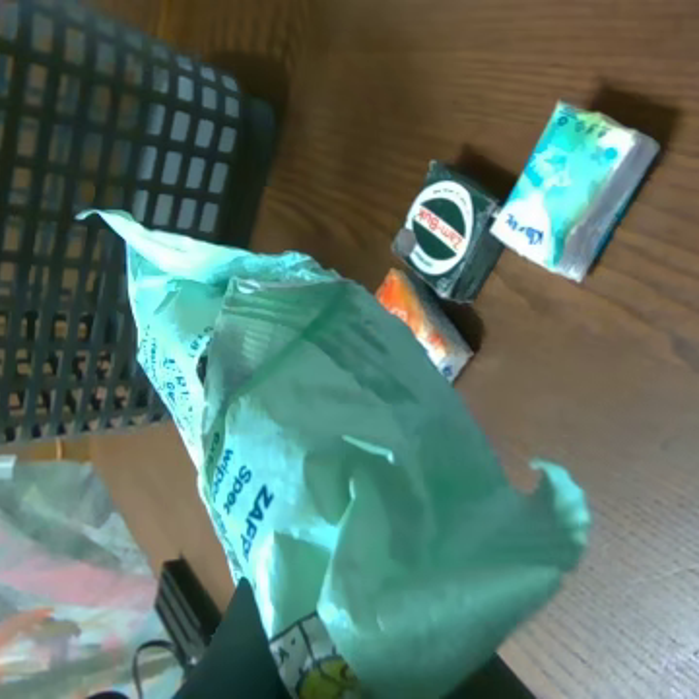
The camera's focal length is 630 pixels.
[INFO] nearer item, the basket at <65, 119> vs the package at <560, 214>: The package
[INFO] the package at <560, 214> span: 2.8 in
[INFO] the package at <560, 214> width across: 2.0 in
